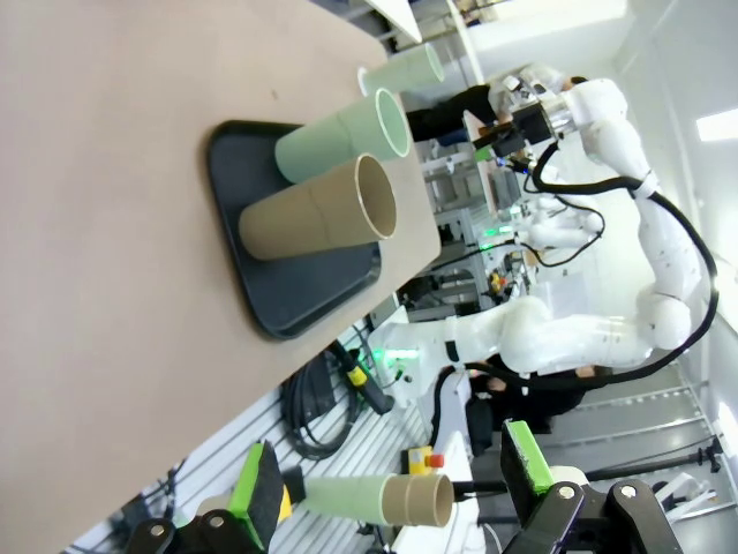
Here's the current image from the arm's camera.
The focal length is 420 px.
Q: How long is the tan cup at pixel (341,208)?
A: 6.6 inches
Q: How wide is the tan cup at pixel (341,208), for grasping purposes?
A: 2.8 inches
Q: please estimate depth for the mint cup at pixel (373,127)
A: 17.6 inches
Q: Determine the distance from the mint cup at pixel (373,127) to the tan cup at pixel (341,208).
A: 5.2 inches
